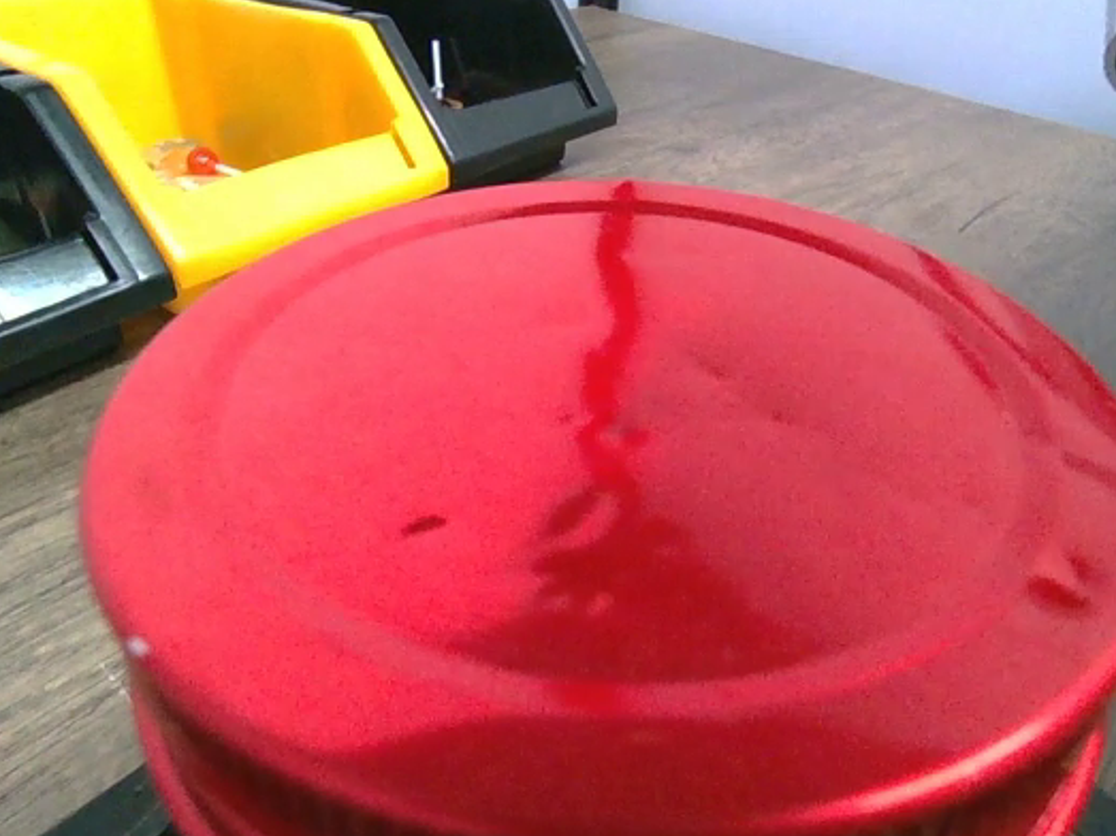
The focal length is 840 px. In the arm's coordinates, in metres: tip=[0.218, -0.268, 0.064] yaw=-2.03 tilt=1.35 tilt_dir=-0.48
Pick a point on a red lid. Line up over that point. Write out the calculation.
Red lid: at (585, 517)
Spot straight below the gripper: (596, 727)
Gap right in the picture ≈ -0.005 m
Gap up in the picture ≈ -0.017 m (as if seen from straight overhead; perspective puts the point's pixel above the landing spot)
Picture right, in the arm's axes = (cos(yaw), sin(yaw)) = (cos(-2.03), sin(-2.03)) = (-0.443, -0.896)
Picture up, in the arm's axes = (-sin(yaw), cos(yaw)) = (0.896, -0.443)
Move = gap right × picture right + gap up × picture up = -0.005 × (-0.443, -0.896) + (-0.017) × (0.896, -0.443) = (-0.013, 0.012) m
Goal = tip + move = (0.218, -0.268) + (-0.013, 0.012) = (0.205, -0.256) m
Length of the move = √((-0.013)² + 0.012²) = 0.018 m
Already lined up (within 0.02 m)? 0.018 < 0.02, so yes
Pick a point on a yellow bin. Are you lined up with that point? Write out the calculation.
Yellow bin: at (295, 94)
Spot straight below the gripper: (596, 727)
Gap right in the picture ≈ -0.125 m
Gap up in the picture ≈ 0.312 m
Picture right, in the arm's axes = (cos(yaw), sin(yaw)) = (cos(-2.03), sin(-2.03)) = (-0.443, -0.896)
Picture up, in the arm's axes = (-sin(yaw), cos(yaw)) = (0.896, -0.443)
Move = gap right × picture right + gap up × picture up = -0.125 × (-0.443, -0.896) + 0.312 × (0.896, -0.443) = (0.335, -0.026) m
Goal = tip + move = (0.218, -0.268) + (0.335, -0.026) = (0.553, -0.294) m
Length of the move = √(0.335² + (-0.026)²) = 0.336 m
Lined up (within 0.02 m)? 0.336 ≥ 0.02, so no
